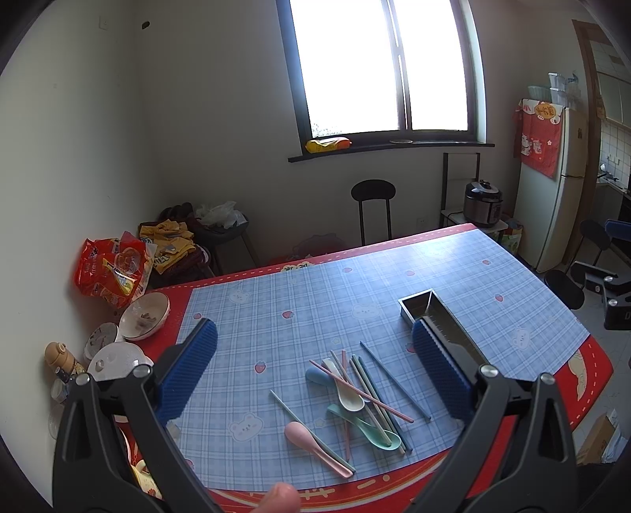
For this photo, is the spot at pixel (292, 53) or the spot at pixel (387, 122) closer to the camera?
the spot at pixel (292, 53)

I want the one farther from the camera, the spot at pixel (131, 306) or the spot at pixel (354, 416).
the spot at pixel (131, 306)

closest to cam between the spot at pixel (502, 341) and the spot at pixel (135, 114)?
the spot at pixel (502, 341)

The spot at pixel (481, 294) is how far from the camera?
53.4 centimetres

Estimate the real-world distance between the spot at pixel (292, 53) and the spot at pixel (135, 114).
94.1 centimetres

